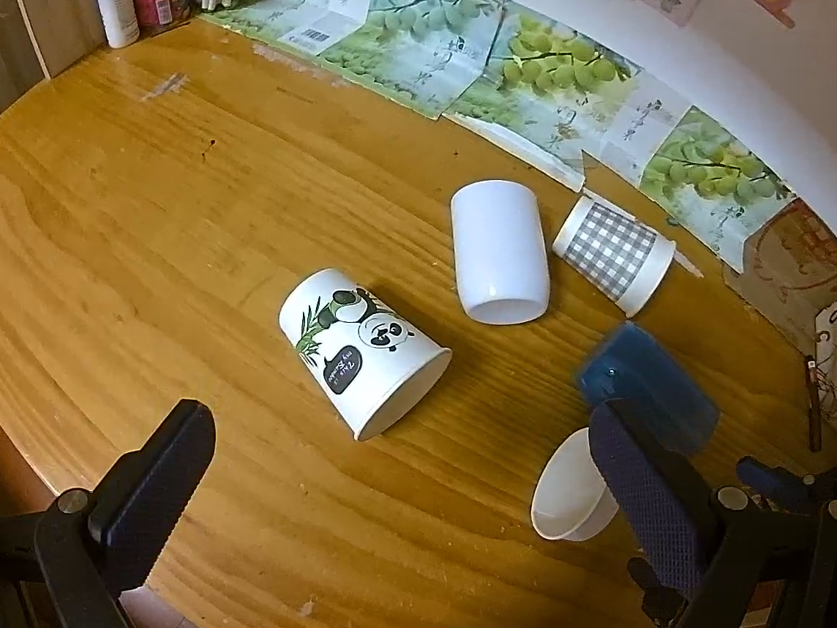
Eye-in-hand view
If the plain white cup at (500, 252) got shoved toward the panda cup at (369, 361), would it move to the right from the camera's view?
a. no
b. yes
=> a. no
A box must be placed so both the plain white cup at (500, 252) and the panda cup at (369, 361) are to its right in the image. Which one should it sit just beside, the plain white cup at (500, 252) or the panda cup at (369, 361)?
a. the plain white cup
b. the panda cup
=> b. the panda cup
